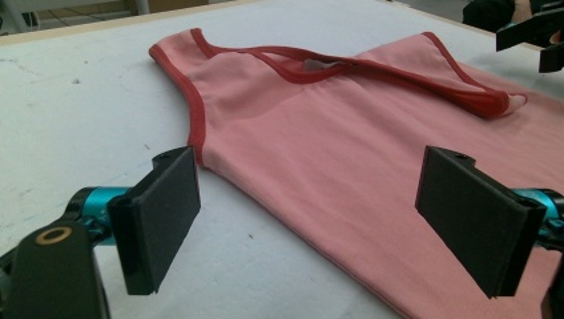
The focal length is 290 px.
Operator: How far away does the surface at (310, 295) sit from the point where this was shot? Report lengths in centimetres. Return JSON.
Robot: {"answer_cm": 12.2}
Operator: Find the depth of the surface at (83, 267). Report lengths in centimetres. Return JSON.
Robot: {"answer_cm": 5.0}
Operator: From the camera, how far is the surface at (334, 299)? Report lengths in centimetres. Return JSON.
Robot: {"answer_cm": 12.2}
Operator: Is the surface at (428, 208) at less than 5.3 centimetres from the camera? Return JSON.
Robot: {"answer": false}
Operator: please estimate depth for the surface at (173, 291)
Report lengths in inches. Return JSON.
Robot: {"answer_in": 4.6}
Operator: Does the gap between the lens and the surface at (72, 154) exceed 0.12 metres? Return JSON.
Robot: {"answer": true}
